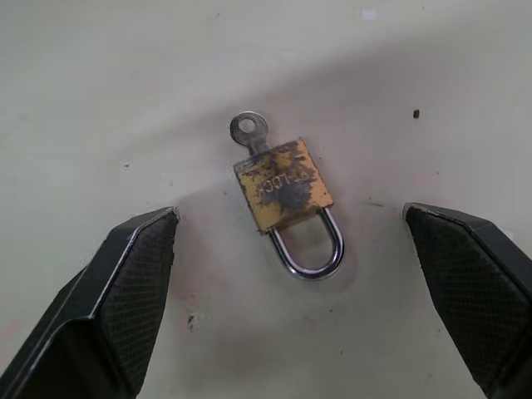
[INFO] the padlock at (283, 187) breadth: 24 millimeters
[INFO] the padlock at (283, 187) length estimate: 61 millimeters
